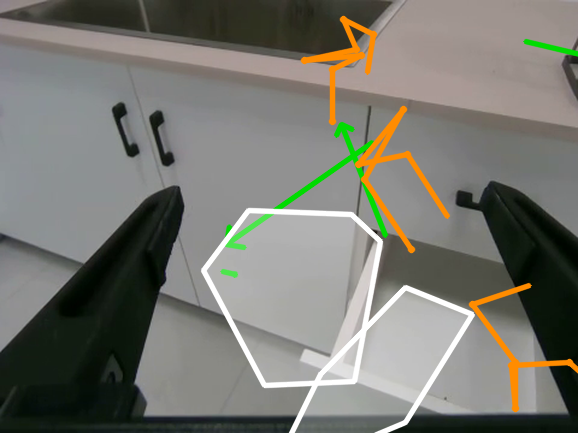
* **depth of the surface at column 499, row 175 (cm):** 49.3
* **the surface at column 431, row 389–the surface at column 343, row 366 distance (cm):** 24.4
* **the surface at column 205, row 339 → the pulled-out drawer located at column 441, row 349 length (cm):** 62.0
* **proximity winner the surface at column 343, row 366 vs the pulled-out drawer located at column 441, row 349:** surface at column 343, row 366
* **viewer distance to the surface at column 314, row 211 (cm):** 65.7
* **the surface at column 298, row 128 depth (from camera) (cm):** 56.9
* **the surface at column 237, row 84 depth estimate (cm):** 56.1
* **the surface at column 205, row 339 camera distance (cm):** 104.0
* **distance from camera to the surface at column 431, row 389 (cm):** 61.6
